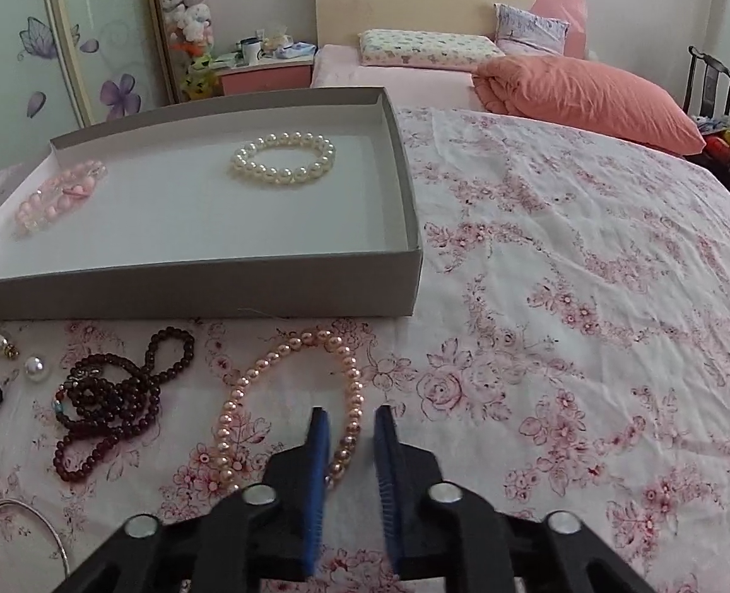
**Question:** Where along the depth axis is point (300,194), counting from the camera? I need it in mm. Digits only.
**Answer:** 220

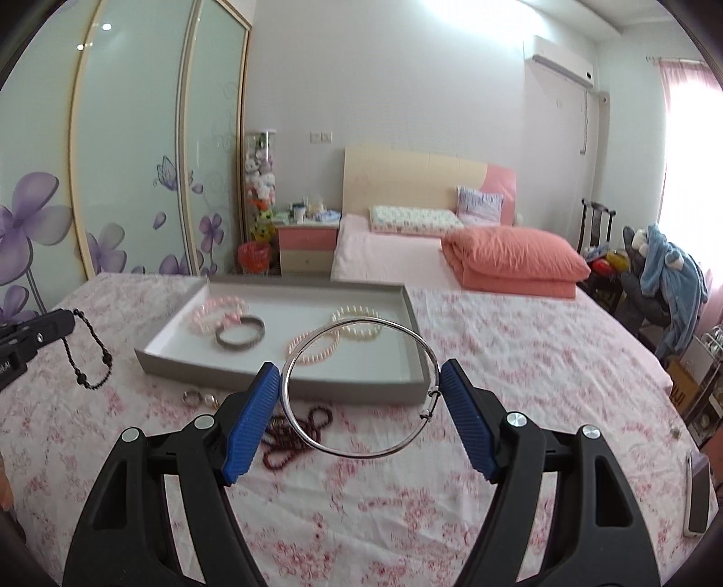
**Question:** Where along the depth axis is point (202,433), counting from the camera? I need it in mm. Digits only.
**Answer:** 65

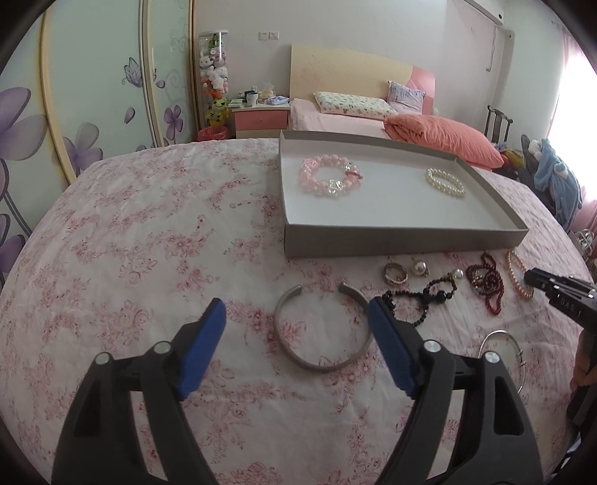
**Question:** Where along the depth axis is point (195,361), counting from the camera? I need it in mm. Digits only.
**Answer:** 70

